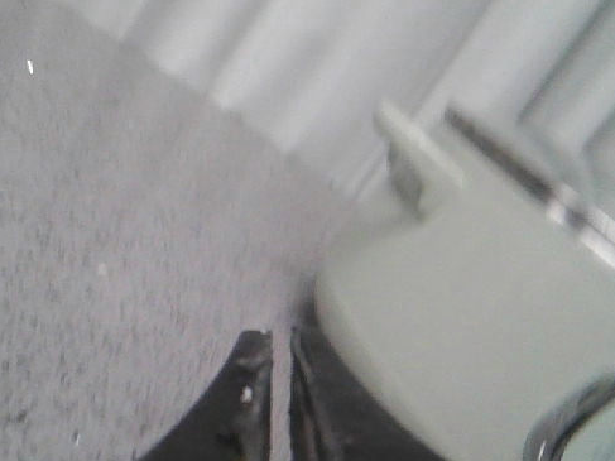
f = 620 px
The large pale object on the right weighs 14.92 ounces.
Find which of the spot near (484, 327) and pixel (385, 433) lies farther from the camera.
the spot near (484, 327)
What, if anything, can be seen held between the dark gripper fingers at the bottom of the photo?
Nothing can be seen held between the gripper fingers.
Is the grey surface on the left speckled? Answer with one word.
Yes
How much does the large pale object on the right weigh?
It weighs 14.92 ounces.
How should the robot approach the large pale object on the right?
Move in slowly and get a sharper view before closing on it, because the blur makes its edges hard to judge.
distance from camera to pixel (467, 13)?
0.65 meters
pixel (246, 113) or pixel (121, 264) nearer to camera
pixel (121, 264)
